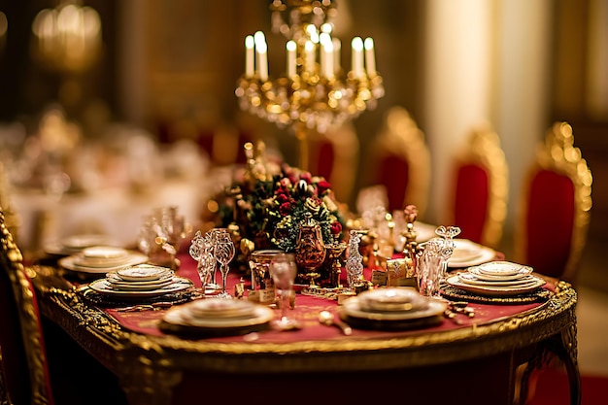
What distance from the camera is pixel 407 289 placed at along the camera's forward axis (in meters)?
2.63

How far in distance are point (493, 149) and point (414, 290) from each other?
2095 mm

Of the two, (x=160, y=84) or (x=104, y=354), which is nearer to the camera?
(x=104, y=354)

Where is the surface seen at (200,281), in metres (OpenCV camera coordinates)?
(-0.35, 0.27, 3.10)

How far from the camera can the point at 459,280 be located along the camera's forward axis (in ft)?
9.37

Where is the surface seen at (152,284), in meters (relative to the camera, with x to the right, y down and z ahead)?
(-0.46, 0.25, 2.77)

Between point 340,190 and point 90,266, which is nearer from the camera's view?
point 90,266

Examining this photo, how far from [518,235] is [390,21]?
5.25m

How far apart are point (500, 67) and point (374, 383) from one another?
6.47 meters

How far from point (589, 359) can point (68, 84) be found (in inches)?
276

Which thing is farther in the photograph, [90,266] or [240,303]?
[90,266]

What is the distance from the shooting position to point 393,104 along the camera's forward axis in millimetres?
9031

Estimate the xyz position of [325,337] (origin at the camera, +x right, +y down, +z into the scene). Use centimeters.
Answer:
(6, 34, 234)

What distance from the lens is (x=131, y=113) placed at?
10438 millimetres

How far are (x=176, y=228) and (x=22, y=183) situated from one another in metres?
2.73

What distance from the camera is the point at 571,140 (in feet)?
13.1

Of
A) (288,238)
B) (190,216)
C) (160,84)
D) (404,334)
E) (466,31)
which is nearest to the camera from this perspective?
(404,334)

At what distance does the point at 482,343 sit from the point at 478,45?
21.1ft

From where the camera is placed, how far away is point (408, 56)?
897 cm

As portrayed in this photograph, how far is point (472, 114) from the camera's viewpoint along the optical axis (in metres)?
8.55

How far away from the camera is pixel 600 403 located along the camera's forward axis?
317 centimetres

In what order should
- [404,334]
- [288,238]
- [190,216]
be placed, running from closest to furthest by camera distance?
[404,334], [288,238], [190,216]

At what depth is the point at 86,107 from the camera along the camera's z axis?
1030 cm
